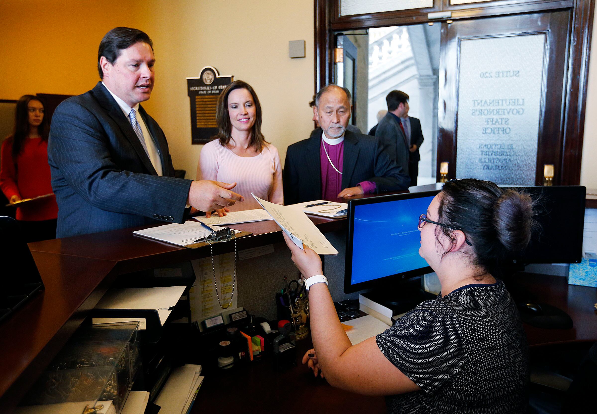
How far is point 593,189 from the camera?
235 cm

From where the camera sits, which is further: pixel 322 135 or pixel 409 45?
pixel 409 45

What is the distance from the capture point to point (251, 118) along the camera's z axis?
2.33 metres

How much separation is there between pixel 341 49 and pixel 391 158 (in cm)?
136

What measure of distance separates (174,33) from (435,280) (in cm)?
350

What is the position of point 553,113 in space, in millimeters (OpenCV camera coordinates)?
(1860, -682, 3119)

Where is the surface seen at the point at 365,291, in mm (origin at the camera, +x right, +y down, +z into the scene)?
(261, 328, 1661)

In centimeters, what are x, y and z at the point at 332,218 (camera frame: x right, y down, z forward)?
(12, 4, 144)

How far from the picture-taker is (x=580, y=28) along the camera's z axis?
293 cm

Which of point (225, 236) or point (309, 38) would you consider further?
point (309, 38)

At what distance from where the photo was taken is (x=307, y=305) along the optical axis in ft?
4.75

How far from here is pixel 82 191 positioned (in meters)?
1.27

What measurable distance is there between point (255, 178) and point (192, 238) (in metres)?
1.22

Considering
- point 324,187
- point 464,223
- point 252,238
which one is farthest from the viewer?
point 324,187

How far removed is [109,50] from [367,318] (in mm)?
1307

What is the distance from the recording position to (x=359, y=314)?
1533 mm

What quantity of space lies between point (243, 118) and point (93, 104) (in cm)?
98

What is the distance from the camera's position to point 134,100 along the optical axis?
5.11ft

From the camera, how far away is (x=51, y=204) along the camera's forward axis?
306cm

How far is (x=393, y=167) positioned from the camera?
2574 mm

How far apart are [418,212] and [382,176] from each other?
1.03 metres

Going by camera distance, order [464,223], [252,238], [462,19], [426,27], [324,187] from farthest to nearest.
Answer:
1. [426,27]
2. [462,19]
3. [324,187]
4. [252,238]
5. [464,223]

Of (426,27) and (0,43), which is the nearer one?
(0,43)
